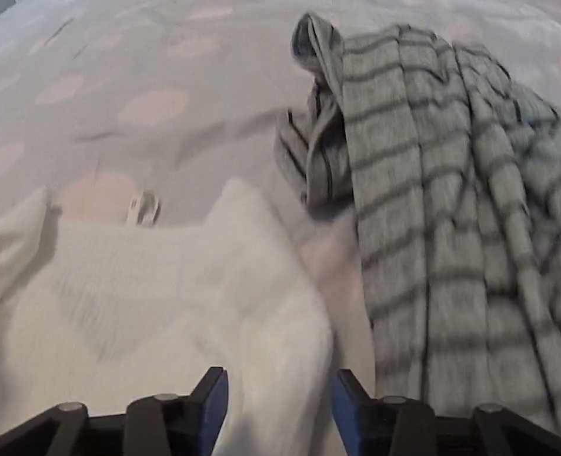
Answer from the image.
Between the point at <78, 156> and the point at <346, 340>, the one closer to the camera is the point at <346, 340>.
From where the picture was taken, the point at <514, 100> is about 0.230 m away.
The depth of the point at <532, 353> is 0.140 m.
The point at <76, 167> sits 0.363 m from the camera.
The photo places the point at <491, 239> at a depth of 0.166 m.
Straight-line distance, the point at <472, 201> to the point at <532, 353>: 0.069 m.
